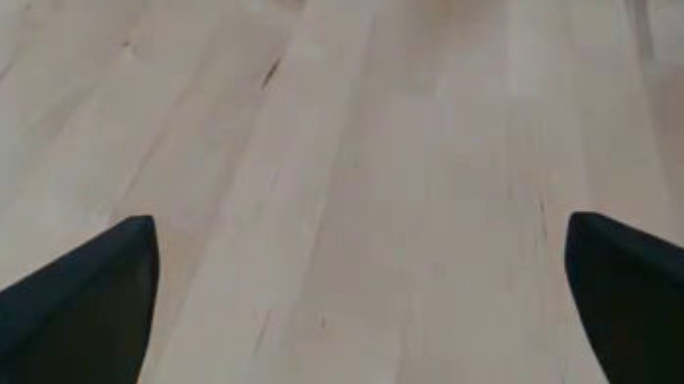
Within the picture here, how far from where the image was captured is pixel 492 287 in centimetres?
30.7

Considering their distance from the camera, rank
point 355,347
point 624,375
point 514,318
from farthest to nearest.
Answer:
point 514,318, point 355,347, point 624,375

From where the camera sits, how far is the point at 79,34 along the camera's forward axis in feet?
1.17

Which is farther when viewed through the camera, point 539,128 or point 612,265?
point 539,128

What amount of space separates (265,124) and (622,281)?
0.27 m

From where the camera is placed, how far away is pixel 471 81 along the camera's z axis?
40.1 centimetres

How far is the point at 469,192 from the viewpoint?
34.1 centimetres

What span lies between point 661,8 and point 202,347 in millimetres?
448

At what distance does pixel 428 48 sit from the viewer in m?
0.41

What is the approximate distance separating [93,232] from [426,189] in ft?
0.55

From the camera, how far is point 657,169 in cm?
38.4

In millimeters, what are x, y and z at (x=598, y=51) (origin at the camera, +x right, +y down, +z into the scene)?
(179, -99, 450)

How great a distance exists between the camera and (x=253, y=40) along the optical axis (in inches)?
15.13

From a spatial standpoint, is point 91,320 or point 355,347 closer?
point 91,320

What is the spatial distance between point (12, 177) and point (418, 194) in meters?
0.20

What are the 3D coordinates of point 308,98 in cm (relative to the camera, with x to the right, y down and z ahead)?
(-2.0, -5.4, 36.1)

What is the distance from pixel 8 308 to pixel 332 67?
0.33 m

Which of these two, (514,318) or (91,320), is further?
(514,318)

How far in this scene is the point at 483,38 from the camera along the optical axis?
0.43 meters

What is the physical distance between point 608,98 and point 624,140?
0.119 ft

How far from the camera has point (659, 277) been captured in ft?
0.28

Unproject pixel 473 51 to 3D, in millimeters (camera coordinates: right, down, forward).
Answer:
(86, -93, 422)

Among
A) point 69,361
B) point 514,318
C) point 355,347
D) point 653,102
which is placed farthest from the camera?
point 653,102
